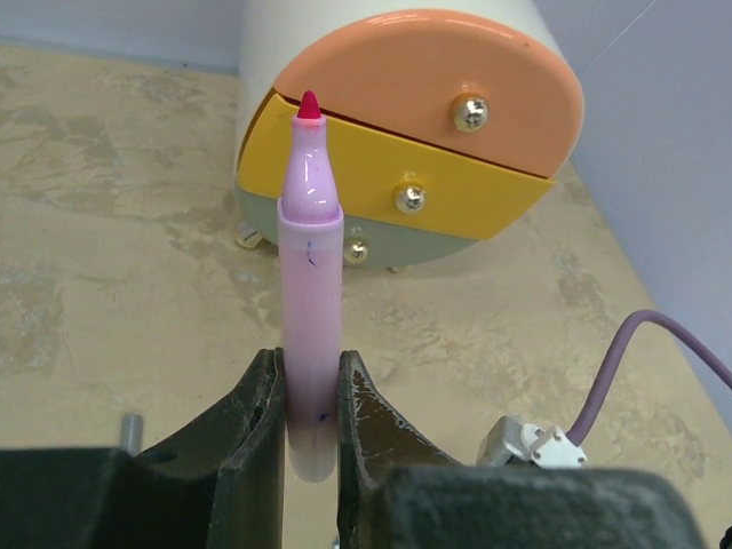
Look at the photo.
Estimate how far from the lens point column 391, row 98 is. 28.5 cm
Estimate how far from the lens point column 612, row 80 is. 76.0 cm
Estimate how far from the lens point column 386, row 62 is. 26.6 cm
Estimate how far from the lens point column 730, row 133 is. 64.3 cm
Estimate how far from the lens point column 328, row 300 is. 11.3 cm
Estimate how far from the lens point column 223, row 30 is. 50.6 cm
